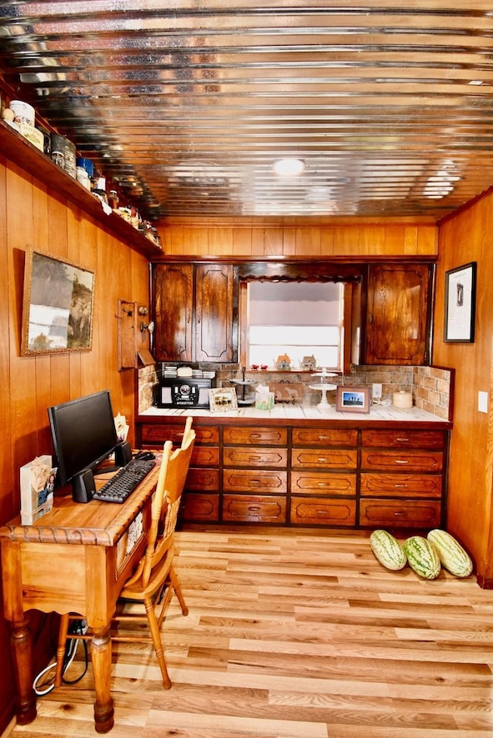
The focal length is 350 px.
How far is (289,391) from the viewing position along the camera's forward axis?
11.9ft

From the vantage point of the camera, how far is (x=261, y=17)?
1132 millimetres

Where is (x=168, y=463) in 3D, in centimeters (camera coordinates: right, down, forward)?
(-34, 42, 156)

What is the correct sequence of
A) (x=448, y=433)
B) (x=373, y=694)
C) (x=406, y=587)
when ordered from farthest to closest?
(x=448, y=433)
(x=406, y=587)
(x=373, y=694)

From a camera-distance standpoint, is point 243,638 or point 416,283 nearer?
point 243,638

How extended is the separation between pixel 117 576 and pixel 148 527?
0.56 m

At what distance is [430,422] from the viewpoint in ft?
9.43

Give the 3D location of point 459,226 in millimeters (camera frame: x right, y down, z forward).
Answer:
(1723, -1155, 2757)

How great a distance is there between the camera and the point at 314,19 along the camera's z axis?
3.76ft

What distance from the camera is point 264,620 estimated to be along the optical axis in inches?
82.7

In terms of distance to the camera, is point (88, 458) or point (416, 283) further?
point (416, 283)

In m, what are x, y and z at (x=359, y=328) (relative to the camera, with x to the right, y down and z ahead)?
(1.09, -0.39, 3.32)

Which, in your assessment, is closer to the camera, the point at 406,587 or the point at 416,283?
the point at 406,587

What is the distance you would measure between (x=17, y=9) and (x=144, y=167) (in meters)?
1.12

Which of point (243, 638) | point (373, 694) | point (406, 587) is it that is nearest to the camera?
point (373, 694)

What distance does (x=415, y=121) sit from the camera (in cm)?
168

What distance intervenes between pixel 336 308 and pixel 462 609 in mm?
2957

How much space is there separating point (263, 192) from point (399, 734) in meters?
3.10

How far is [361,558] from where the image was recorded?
106 inches

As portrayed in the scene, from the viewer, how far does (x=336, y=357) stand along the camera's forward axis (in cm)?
385

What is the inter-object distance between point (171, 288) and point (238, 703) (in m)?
2.96

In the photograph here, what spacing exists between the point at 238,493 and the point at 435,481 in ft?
5.49

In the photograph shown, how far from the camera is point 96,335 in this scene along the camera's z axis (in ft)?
7.56
